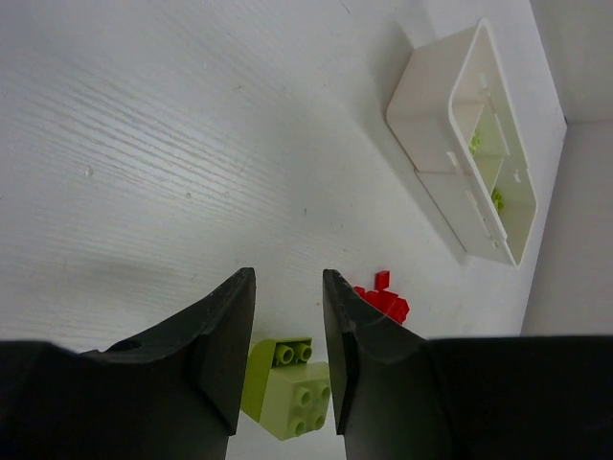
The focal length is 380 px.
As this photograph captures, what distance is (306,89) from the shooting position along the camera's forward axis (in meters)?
0.25

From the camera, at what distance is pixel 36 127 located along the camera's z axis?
0.15 m

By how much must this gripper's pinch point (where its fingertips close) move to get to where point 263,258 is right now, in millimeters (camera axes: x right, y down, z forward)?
(-23, -1, 93)

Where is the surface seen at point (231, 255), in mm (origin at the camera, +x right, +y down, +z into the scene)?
(-46, 12, 224)

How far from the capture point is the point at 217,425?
0.294 feet

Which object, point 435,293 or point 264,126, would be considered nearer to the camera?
point 264,126

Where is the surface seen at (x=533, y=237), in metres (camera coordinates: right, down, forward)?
(0.432, 0.004, 0.715)

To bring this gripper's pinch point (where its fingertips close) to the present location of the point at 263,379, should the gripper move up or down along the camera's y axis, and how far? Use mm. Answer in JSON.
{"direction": "down", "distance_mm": 64}

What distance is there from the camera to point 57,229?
0.16 metres

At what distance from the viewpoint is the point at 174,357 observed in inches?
2.48

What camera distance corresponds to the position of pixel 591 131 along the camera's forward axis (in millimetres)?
795

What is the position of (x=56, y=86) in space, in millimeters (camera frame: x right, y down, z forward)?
(-103, -61, 152)

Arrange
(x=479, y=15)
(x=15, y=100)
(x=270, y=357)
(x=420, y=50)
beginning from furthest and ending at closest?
(x=479, y=15), (x=420, y=50), (x=270, y=357), (x=15, y=100)

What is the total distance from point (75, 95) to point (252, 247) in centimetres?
12.1

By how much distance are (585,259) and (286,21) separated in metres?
0.78

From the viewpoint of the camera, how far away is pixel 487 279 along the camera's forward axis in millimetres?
553

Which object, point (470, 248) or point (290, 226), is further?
point (470, 248)

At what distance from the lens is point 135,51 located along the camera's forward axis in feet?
0.56

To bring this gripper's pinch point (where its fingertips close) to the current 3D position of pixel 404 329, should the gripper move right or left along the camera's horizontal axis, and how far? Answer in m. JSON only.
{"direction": "right", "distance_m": 0.028}

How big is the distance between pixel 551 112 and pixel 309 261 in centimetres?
65.0

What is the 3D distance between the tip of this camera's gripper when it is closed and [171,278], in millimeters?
84

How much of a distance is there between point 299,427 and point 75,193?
0.16 meters

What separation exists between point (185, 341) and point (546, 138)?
2.579ft

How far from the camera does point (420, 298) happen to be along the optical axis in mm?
406

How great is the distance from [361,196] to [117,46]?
0.20 meters

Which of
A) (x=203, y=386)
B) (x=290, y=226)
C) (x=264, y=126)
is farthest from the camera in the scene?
(x=290, y=226)
